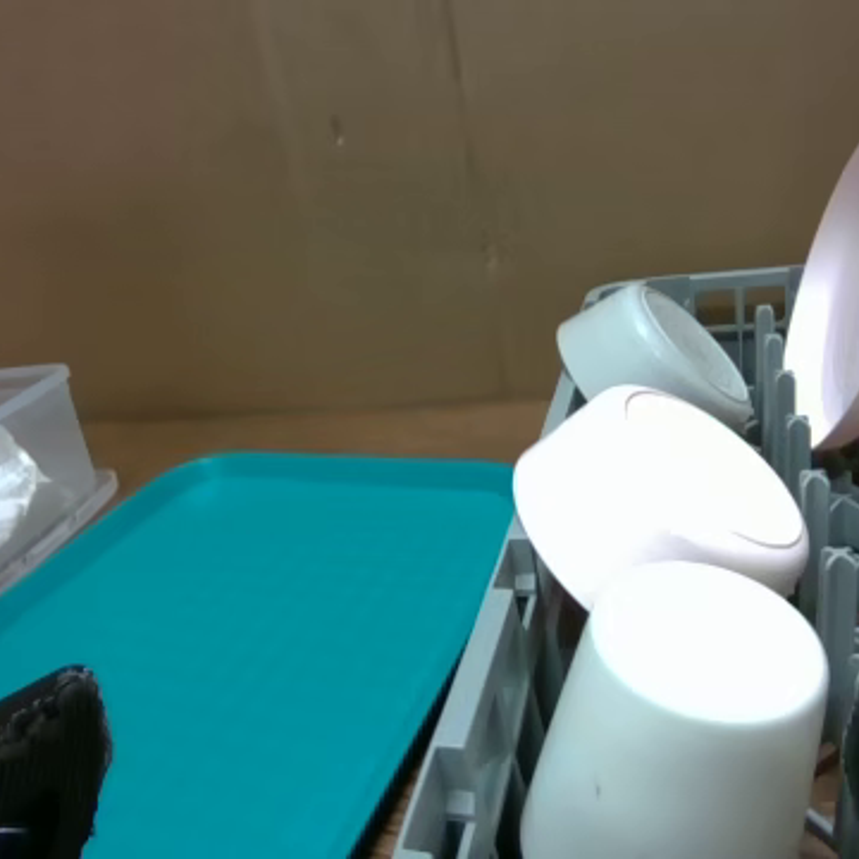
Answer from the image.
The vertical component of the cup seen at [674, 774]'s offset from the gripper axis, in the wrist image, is 0.066 metres down.
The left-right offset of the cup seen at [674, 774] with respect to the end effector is 0.043 metres right.
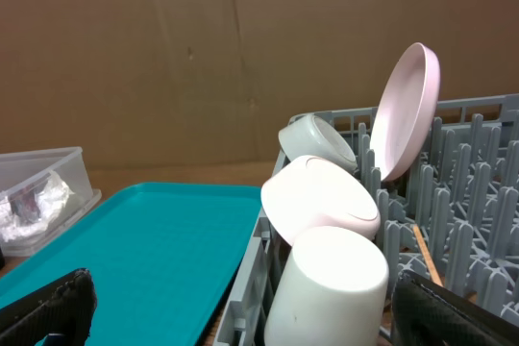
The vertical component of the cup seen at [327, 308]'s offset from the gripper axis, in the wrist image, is 0.063 metres down.
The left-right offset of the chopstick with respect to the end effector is 0.184 metres right.
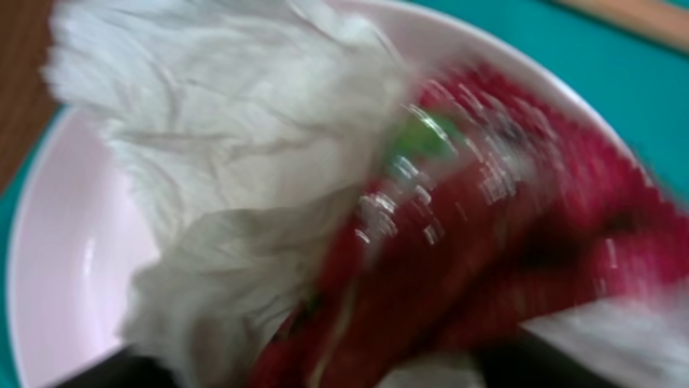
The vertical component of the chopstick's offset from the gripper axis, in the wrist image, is 0.074 metres up.
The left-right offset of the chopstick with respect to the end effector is 0.077 metres right.
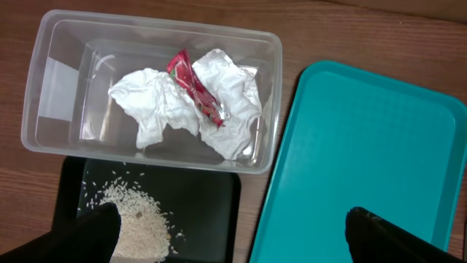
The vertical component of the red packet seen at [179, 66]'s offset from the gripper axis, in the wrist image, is 0.002 metres up.
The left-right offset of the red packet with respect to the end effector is 0.086 metres left.
